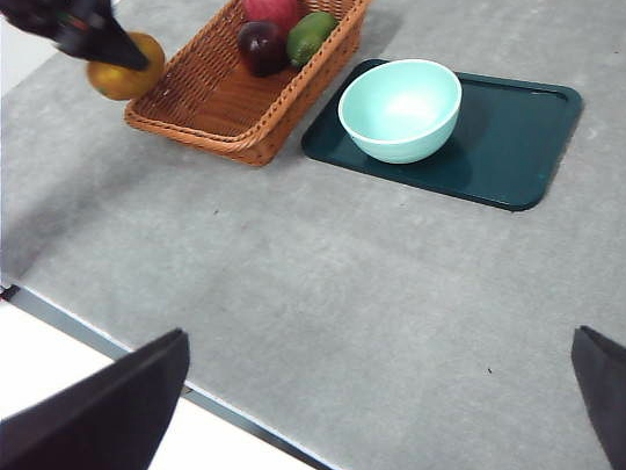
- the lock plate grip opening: Lock plate not found.
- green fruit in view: True.
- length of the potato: Not in view.
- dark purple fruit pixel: <263, 45>
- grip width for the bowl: 0.118 metres.
